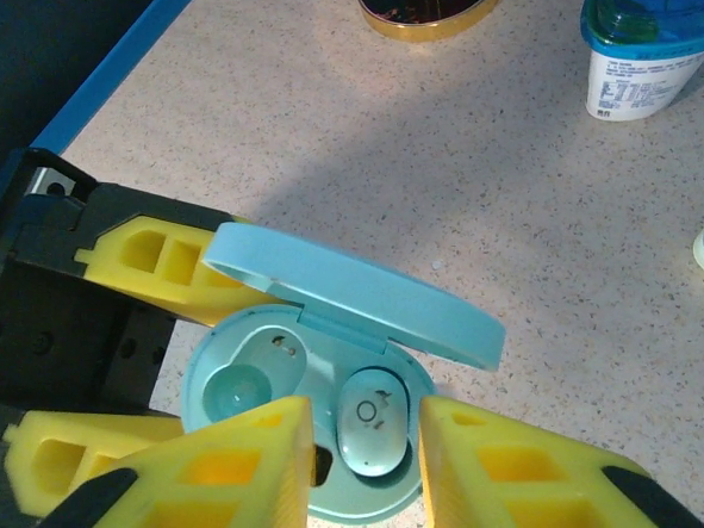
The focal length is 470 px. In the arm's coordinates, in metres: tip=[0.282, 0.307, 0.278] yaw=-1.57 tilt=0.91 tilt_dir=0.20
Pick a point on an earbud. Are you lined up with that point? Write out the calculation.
Earbud: pixel (371, 418)
Spot straight below the gripper: (374, 422)
Offset right in the image ~ -0.001 m
Offset up in the image ~ 0.000 m
Image right, in the arm's axes = (cos(yaw), sin(yaw)) = (cos(-1.57), sin(-1.57)) = (0.001, -1.000)
Image up, in the arm's axes = (-sin(yaw), cos(yaw)) = (1.000, 0.001)
Move = offset right * image right + offset up * image up = -0.001 * (0.001, -1.000) + 0.000 * (1.000, 0.001) = (0.000, 0.001) m
Target = tip + move = (0.282, 0.307) + (0.000, 0.001) = (0.282, 0.308) m
Distance to move = sqrt(0.000**2 + 0.001**2) = 0.001 m
Lined up (within 0.02 m)? 0.001 < 0.02, so yes
